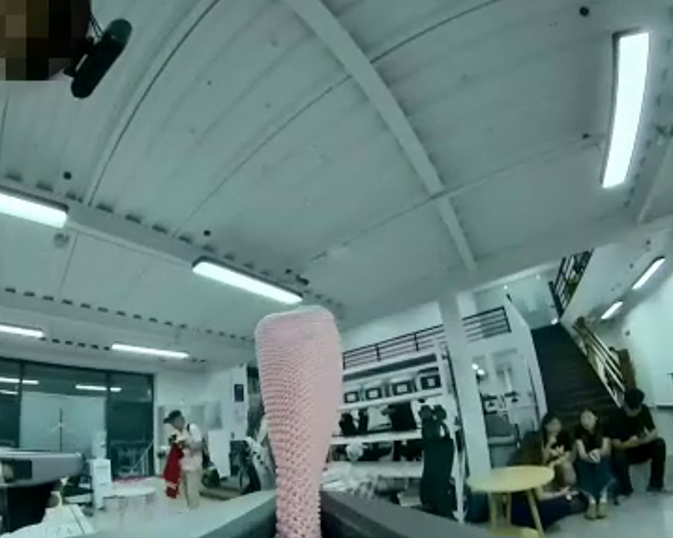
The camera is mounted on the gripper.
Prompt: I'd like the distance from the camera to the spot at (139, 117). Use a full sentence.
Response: The distance from the camera to the spot at (139, 117) is 1.38 m.

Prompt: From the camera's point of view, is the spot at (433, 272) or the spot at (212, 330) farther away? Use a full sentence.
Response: Of the spot at (212, 330) and the spot at (433, 272), the more distant from the viewpoint is the spot at (212, 330).

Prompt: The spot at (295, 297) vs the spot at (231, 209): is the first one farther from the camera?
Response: Yes.

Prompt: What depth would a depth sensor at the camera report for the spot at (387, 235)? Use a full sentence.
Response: The spot at (387, 235) is at a depth of 2.81 m.

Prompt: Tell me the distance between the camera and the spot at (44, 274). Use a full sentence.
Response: Looking through the camera, the spot at (44, 274) is about 2.09 m away.

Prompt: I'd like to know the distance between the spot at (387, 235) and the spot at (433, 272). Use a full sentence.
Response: In the real scene, the spot at (387, 235) and the spot at (433, 272) are separated by 1.14 m, point to point.

